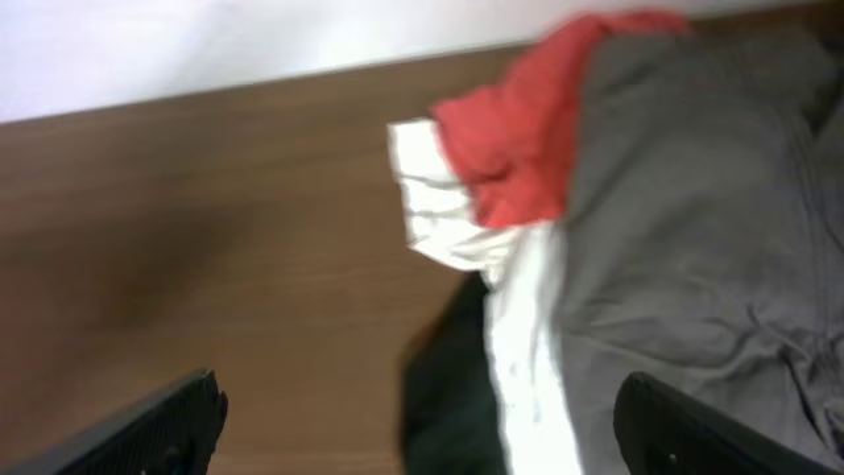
Question: Is the grey cloth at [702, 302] inside 10 cm of the manipulator's finger tips? (Y/N)
Answer: N

